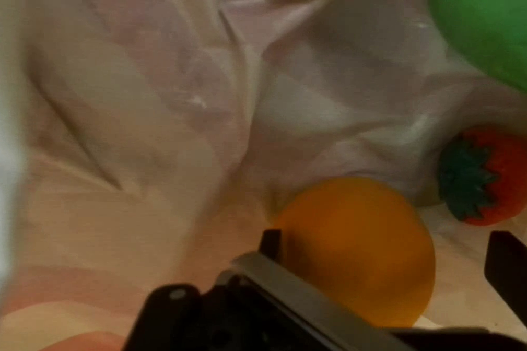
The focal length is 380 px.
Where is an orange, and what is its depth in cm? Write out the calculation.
Position in the image: (364, 261)
Edges: (292, 196), (432, 292)
Size in pixels = sqrt((432 - 292)**2 + (292 - 196)**2) = 170 px
True size ~ 7.2 cm
Distance from the camera = focal length * true size / size in pixels = 380 * 7.2 / 170 = 16.1 cm
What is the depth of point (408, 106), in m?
0.159
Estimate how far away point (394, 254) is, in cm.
15.2
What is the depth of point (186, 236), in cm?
17.6
